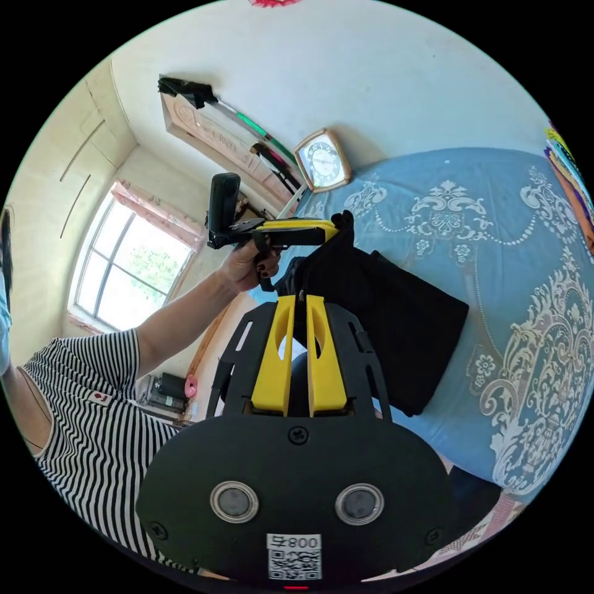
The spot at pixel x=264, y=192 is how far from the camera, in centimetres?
241.5 centimetres
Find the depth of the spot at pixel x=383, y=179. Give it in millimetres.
800 millimetres
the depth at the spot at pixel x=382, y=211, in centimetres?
71.8 centimetres
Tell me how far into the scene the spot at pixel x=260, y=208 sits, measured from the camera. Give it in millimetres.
2877 millimetres
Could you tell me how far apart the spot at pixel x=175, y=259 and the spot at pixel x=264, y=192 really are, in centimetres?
253.2 centimetres
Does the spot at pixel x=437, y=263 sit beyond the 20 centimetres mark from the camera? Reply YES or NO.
YES
